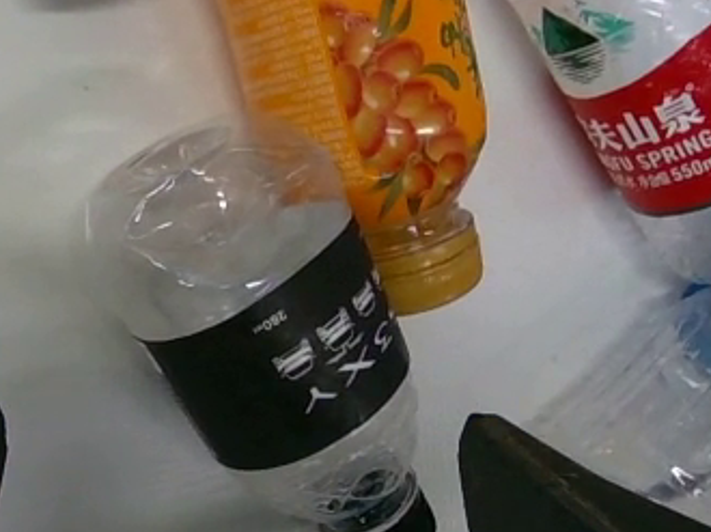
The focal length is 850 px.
Relative to the camera, is the surface at 595,427 farther off than the surface at 694,502? (yes/no) Answer: Yes
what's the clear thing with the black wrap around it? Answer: a plastic bottle
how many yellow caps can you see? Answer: one
Guess how far the red-labelled bottle located at 649,26 is from the lens. Answer: ~26.1 centimetres
Camera-to-short orange bottle located at 356,48 range? Answer: ~20.5 centimetres
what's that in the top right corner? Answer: a water bottle with a red label
